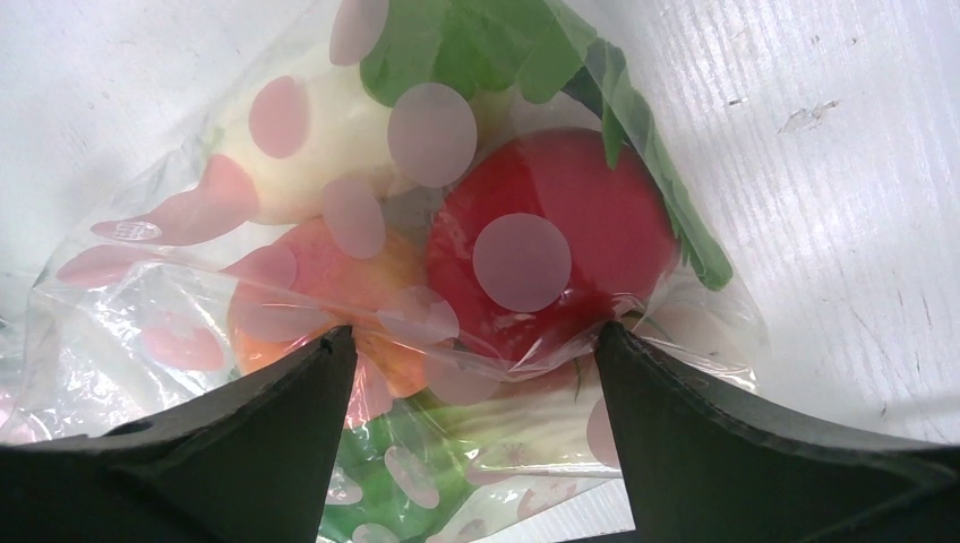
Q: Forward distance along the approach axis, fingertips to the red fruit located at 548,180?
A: 24 mm.
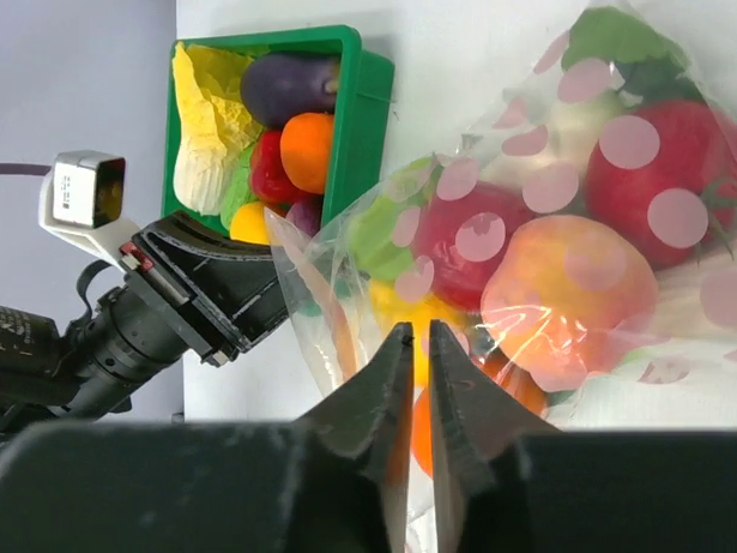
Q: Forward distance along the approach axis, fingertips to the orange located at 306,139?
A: 283 mm.
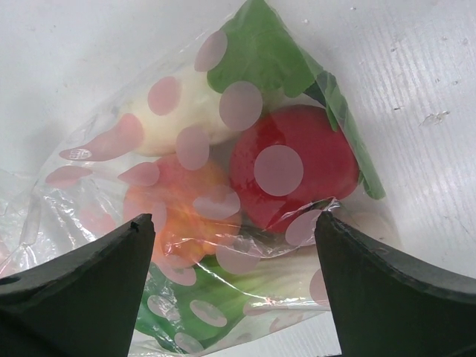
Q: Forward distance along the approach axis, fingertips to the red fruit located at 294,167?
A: 30 mm.
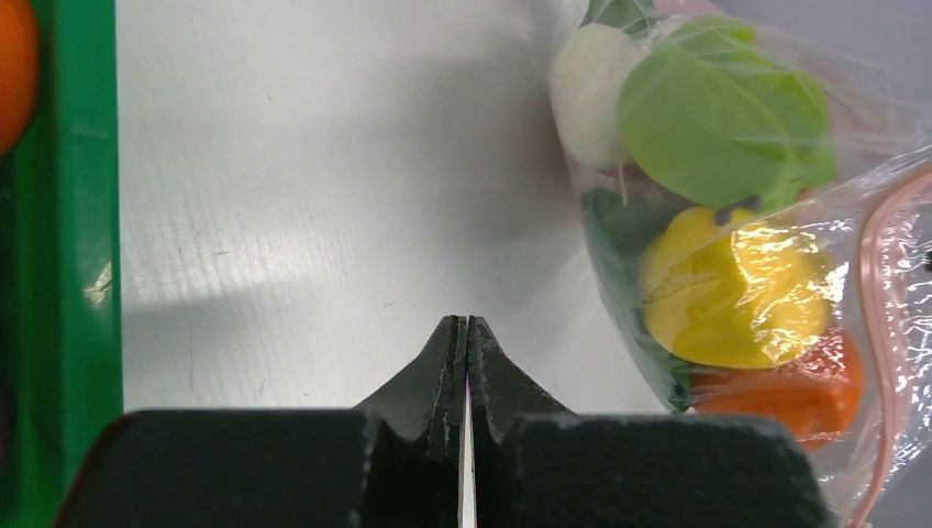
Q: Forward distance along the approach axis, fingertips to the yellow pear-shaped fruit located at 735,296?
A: 21 mm.
